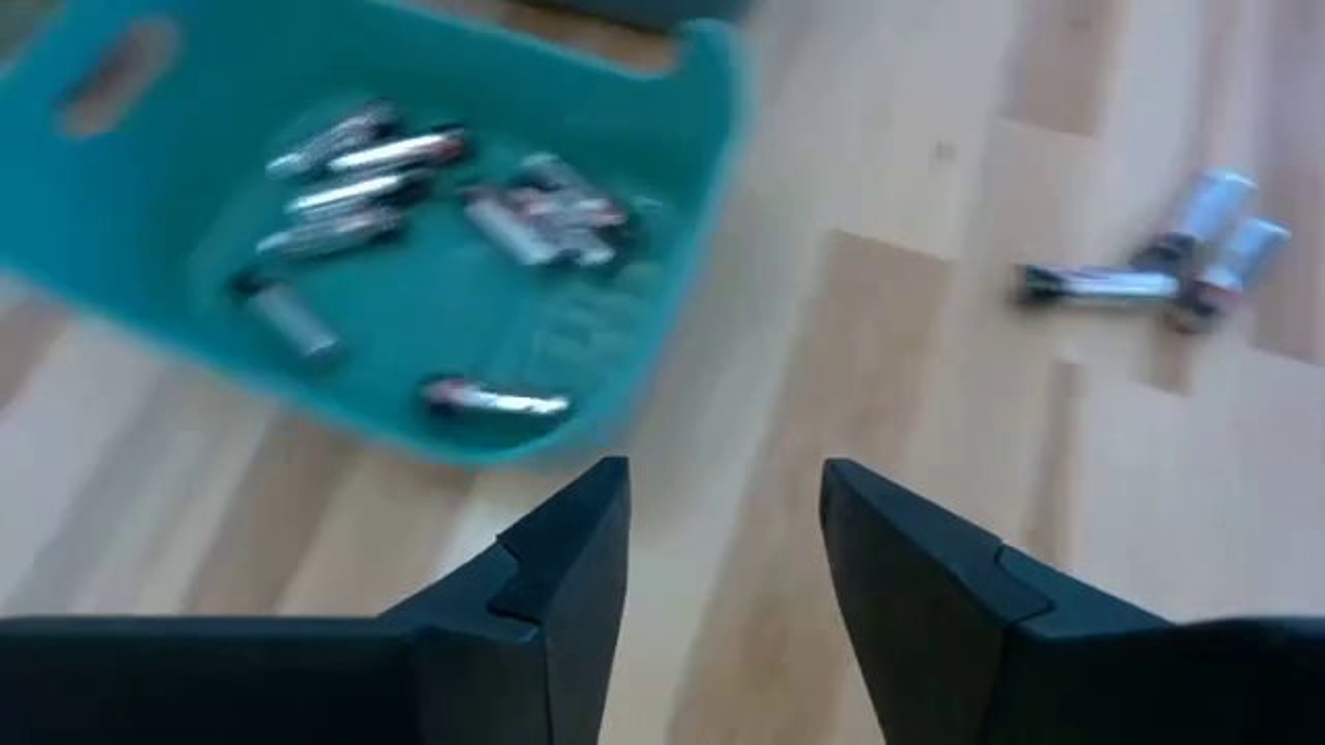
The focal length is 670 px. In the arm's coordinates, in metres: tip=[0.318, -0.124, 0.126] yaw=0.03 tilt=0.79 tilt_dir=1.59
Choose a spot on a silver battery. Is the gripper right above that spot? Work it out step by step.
Silver battery: at (375, 121)
Where the gripper would land: (698, 596)
Offset right in the picture ≈ -0.131 m
Offset up in the picture ≈ 0.185 m
Picture right, in the arm's axes = (cos(yaw), sin(yaw)) = (cos(0.03), sin(0.03)) = (1.000, 0.030)
Picture up, in the arm's axes = (-sin(yaw), cos(yaw)) = (-0.030, 1.000)
Move = offset right × picture right + offset up × picture up = -0.131 × (1.000, 0.030) + 0.185 × (-0.030, 1.000) = (-0.137, 0.181) m
Target = tip + move = (0.318, -0.124) + (-0.137, 0.181) = (0.181, 0.057) m
Length of the move = √((-0.137)² + 0.181²) = 0.227 m
Lined up (within 0.02 m)? 0.227 ≥ 0.02, so no
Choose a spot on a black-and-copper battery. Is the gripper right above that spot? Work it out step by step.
Black-and-copper battery: at (1208, 301)
Where the gripper would land: (698, 596)
Offset right in the picture ≈ 0.178 m
Offset up in the picture ≈ 0.093 m
Picture right, in the arm's axes = (cos(yaw), sin(yaw)) = (cos(0.03), sin(0.03)) = (1.000, 0.030)
Picture up, in the arm's axes = (-sin(yaw), cos(yaw)) = (-0.030, 1.000)
Move = offset right × picture right + offset up × picture up = 0.178 × (1.000, 0.030) + 0.093 × (-0.030, 1.000) = (0.175, 0.098) m
Target = tip + move = (0.318, -0.124) + (0.175, 0.098) = (0.493, -0.026) m
Length of the move = √(0.175² + 0.098²) = 0.201 m
Lined up (within 0.02 m)? 0.201 ≥ 0.02, so no
